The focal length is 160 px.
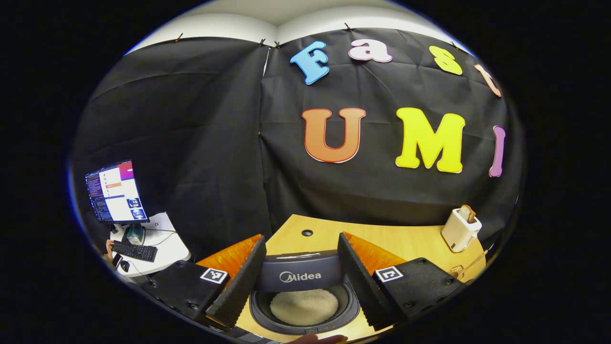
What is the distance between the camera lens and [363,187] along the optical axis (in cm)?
63.5

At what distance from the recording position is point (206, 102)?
0.591 metres

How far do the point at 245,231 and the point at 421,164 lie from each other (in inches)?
41.89

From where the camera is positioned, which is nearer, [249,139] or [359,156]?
[359,156]

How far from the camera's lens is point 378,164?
1.915ft

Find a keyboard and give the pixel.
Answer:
(134, 250)

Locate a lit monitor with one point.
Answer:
(116, 192)

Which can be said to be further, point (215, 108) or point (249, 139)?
point (249, 139)

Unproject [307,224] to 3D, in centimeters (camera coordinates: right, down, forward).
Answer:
(1.3, 29.4, 72.9)

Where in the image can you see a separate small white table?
(164,246)

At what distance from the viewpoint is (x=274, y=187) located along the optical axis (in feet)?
2.926

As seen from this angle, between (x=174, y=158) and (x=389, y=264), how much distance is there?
0.900 metres

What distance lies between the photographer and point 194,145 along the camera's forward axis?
2.081 ft

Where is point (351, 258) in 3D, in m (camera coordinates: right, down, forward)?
(0.036, 0.075, 0.097)

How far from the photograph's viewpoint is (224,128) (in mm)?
708

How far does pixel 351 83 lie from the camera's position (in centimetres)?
55.3

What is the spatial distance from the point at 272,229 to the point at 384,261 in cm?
103.1

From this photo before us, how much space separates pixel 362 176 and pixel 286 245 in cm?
47.3

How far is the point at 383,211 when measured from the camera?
0.624 metres

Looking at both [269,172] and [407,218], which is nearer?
[407,218]
